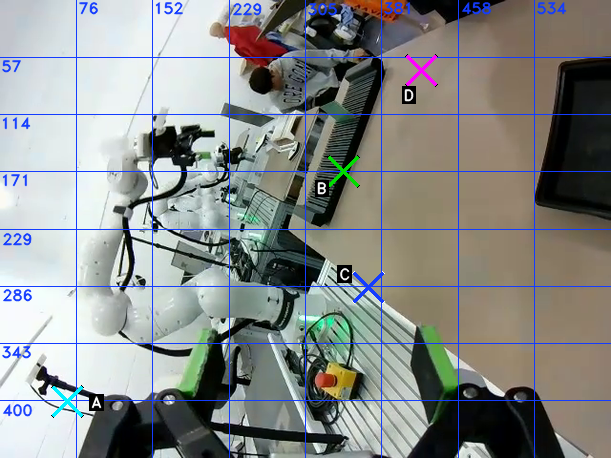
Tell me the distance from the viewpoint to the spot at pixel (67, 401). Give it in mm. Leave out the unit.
2287

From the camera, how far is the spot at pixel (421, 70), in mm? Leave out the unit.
664

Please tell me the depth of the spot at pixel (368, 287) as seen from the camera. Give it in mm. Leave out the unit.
629

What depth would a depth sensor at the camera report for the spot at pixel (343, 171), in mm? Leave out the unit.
861

